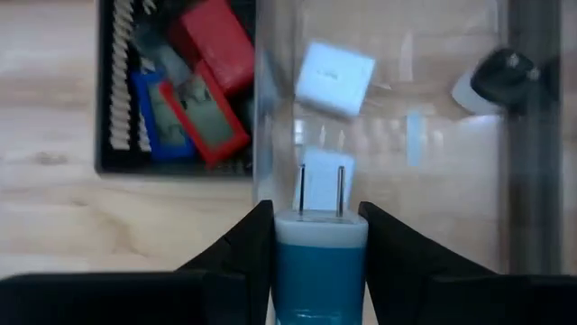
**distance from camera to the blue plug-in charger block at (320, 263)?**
Around 0.080 m

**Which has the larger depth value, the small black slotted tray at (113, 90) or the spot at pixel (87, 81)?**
The spot at pixel (87, 81)

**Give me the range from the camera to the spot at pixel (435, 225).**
Around 0.211 m

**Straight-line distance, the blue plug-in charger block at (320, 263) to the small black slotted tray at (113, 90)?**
Around 0.181 m

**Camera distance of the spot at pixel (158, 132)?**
Around 0.215 m

